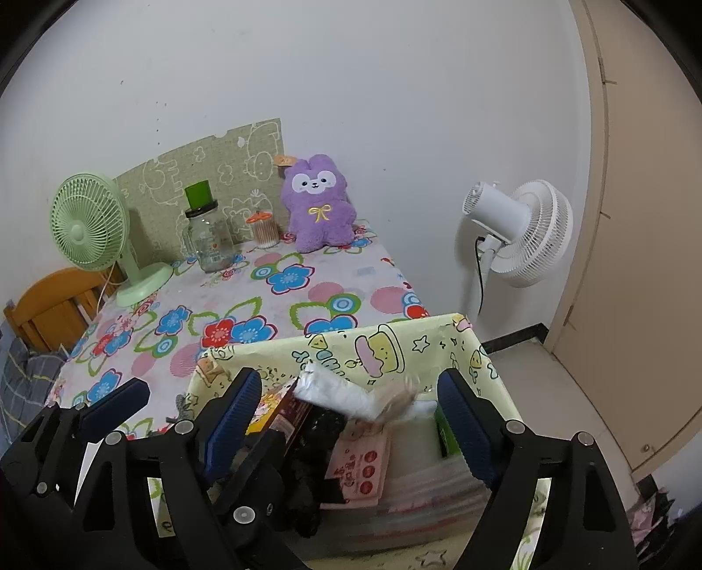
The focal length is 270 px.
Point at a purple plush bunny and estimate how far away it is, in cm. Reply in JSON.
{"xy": [313, 193], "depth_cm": 50.2}
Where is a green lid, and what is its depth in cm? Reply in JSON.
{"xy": [198, 194], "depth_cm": 43.8}
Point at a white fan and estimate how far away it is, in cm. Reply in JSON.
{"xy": [527, 224], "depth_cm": 51.4}
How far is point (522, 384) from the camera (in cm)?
97.9
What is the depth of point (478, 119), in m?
0.545
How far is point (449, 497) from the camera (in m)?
0.104
